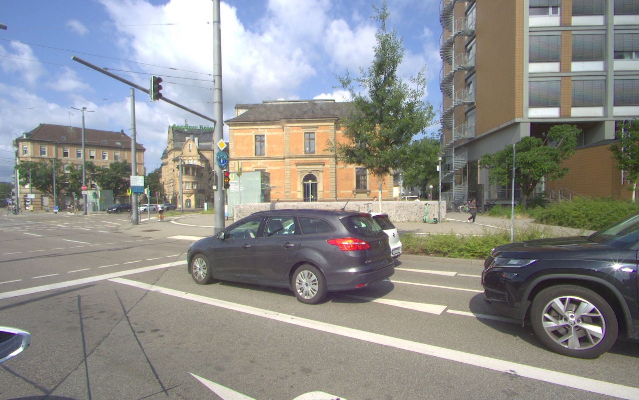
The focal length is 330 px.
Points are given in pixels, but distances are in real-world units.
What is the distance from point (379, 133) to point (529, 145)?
20.4 m

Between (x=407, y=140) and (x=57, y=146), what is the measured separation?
303 feet

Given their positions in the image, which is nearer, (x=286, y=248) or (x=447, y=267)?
(x=286, y=248)

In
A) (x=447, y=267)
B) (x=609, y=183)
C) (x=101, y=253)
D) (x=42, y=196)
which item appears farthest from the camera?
(x=42, y=196)

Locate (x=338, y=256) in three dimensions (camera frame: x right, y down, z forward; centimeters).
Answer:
(28, 74, 494)

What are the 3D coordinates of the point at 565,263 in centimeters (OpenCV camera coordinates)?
(250, 56, 332)

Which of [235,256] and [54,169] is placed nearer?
[235,256]

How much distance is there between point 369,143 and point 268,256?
633 cm

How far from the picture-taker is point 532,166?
23.4 meters

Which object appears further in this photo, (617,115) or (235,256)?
(617,115)

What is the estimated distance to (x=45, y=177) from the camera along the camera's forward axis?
6769 cm

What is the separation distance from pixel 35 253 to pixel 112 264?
4.55 metres

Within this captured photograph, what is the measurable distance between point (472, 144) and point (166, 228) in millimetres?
31851

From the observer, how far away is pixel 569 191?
2654 centimetres

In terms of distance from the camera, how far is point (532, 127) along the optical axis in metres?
27.6

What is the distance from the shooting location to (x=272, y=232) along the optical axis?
6.24m

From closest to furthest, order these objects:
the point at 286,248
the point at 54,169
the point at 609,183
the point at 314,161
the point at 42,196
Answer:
the point at 286,248 → the point at 609,183 → the point at 314,161 → the point at 54,169 → the point at 42,196

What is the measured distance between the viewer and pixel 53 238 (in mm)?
16192

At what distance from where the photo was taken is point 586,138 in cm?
2884

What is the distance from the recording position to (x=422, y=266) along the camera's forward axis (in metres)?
8.63

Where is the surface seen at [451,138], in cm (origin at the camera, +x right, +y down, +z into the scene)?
(1679, -832, 4164)

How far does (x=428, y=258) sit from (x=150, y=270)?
292 inches

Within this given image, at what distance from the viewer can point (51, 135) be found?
7628 centimetres
